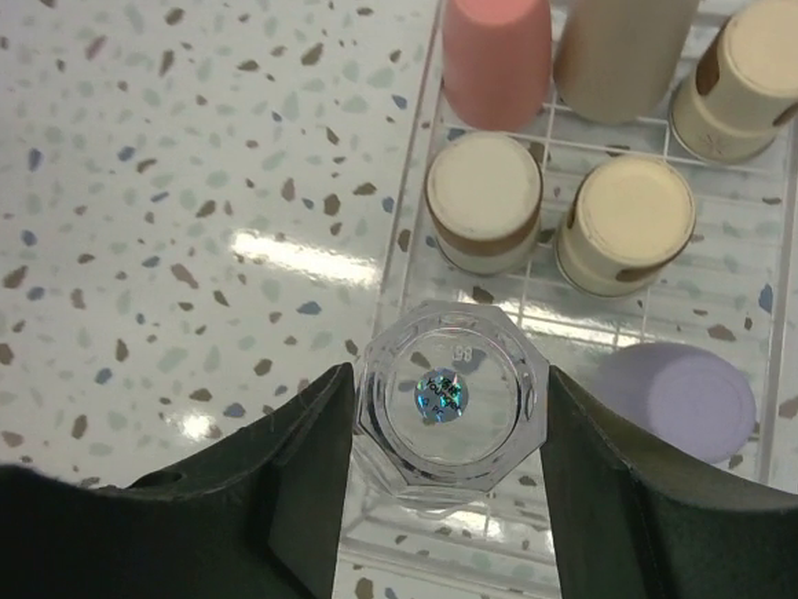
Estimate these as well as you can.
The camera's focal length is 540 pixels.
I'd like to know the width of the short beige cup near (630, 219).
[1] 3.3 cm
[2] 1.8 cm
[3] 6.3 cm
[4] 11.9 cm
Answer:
[3] 6.3 cm
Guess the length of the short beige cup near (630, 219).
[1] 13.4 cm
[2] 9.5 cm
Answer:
[2] 9.5 cm
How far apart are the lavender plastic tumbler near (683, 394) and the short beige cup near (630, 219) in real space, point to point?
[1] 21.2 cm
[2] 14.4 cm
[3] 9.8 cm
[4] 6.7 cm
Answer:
[3] 9.8 cm
